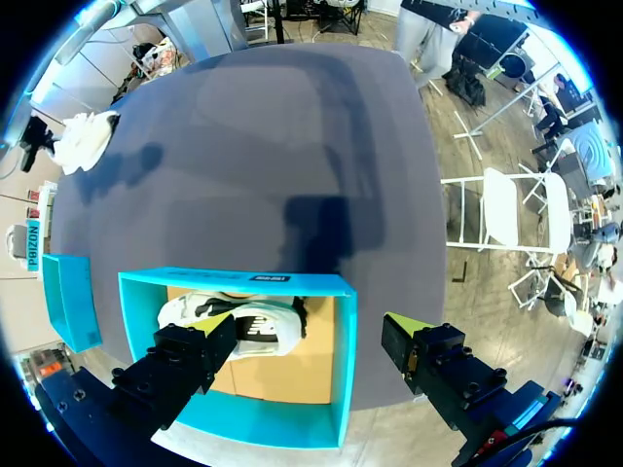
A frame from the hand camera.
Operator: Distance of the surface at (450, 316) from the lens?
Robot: 111.6 cm
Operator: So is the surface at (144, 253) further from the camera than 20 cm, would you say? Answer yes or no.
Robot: yes
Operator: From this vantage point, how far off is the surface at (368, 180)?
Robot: 37.4 cm
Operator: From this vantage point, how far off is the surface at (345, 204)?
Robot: 37.1 cm
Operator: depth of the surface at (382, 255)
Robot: 36.6 cm
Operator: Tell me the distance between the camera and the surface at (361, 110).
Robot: 38.4 cm
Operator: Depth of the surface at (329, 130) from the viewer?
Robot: 38.1 cm
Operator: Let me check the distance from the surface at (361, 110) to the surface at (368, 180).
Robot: 17.4 cm
